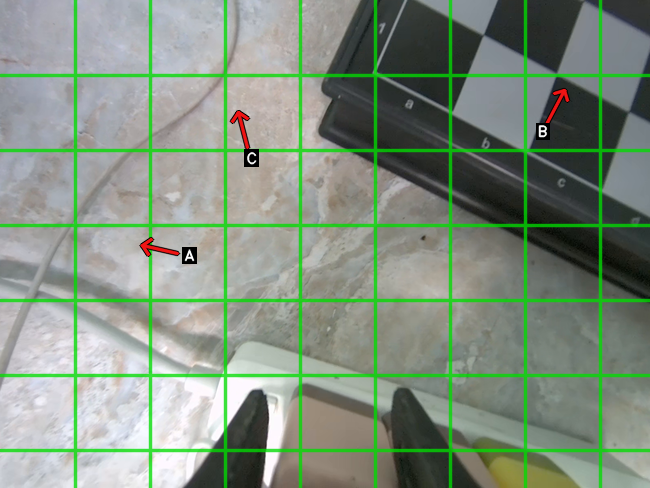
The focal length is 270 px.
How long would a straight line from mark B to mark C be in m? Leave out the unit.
0.163
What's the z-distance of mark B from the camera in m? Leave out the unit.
0.125
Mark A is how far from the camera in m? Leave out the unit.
0.151
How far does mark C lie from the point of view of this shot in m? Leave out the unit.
0.158
